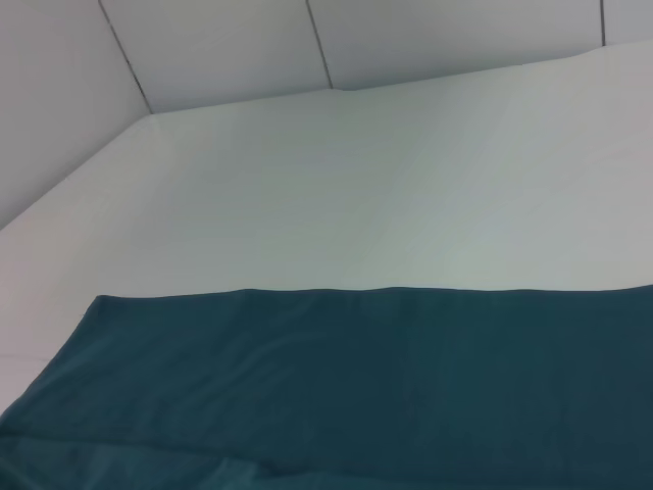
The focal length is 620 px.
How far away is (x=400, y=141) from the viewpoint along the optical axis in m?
0.73

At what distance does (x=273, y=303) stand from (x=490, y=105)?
372 millimetres

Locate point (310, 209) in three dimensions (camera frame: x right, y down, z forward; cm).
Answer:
(-2.3, -3.9, 65.8)

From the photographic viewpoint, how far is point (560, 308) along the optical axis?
43.1 cm

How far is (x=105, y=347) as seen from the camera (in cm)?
55.9

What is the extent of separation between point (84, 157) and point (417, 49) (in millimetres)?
571

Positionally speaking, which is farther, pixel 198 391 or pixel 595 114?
pixel 595 114

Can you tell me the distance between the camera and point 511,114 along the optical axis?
0.69m

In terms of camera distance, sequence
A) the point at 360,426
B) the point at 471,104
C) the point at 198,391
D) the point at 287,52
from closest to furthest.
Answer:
the point at 360,426 < the point at 198,391 < the point at 471,104 < the point at 287,52

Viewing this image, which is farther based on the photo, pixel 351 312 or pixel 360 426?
pixel 351 312

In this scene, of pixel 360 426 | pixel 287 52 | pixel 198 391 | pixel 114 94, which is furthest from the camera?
pixel 114 94

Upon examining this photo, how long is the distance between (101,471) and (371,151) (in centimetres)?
44.8

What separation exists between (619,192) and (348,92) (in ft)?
1.55

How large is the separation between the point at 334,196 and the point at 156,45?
542mm

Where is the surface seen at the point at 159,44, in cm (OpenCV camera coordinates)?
(-28.4, -33.2, 102.3)

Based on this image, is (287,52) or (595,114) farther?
(287,52)

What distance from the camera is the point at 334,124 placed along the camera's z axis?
2.726ft

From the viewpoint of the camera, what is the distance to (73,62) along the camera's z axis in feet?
3.26

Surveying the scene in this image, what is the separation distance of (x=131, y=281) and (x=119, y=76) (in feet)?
1.84

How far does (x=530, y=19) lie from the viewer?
753mm

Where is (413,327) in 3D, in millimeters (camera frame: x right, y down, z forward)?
(60, 60, 460)

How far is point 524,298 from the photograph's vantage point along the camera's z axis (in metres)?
0.45

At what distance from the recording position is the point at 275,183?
29.05 inches
